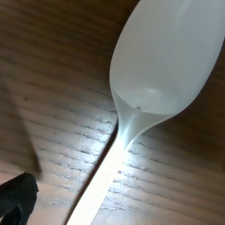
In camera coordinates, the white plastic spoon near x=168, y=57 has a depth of 7.9 cm.
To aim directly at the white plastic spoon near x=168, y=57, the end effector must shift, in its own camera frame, up.
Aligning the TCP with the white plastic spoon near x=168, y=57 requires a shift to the right.
